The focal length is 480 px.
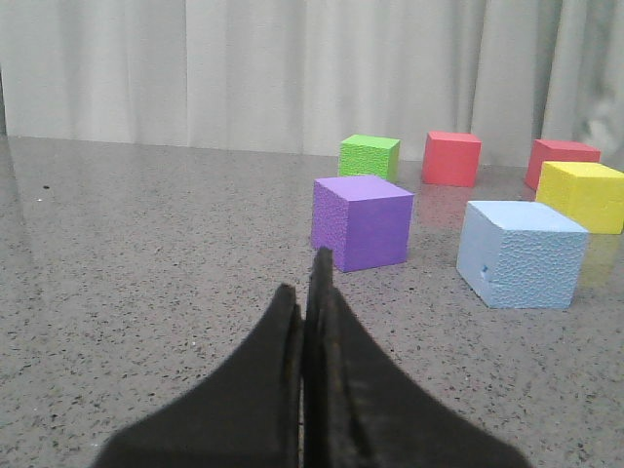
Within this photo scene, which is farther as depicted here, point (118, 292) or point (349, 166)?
point (349, 166)

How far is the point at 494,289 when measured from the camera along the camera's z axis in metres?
0.329

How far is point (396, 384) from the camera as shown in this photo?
2.83 inches

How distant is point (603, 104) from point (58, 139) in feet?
2.758

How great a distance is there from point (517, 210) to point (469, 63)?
42.8cm

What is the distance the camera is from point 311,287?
0.122 metres

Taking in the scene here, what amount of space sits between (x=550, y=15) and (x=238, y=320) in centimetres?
65.0

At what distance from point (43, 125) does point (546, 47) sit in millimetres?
778

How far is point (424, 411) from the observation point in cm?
6.4

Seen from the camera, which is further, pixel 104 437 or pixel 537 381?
pixel 537 381

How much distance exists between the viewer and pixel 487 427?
229 mm

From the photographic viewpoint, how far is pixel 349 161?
563mm

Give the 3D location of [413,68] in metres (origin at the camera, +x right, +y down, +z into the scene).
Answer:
(0.150, -0.214, 0.715)

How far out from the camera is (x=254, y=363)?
0.253 feet

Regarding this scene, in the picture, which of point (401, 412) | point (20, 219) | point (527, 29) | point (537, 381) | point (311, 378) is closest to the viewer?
point (401, 412)

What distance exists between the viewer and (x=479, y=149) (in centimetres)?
60.8

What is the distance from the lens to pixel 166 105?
29.46 inches

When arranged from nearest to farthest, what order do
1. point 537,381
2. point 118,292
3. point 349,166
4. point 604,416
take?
1. point 604,416
2. point 537,381
3. point 118,292
4. point 349,166

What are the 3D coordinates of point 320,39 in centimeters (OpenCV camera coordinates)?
(1.1, -25.6, 71.1)

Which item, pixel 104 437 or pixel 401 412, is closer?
pixel 401 412

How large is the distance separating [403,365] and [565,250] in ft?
0.471

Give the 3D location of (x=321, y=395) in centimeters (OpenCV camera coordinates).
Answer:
(0.1, 3.0, 8.0)

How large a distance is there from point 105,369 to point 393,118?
58.8cm
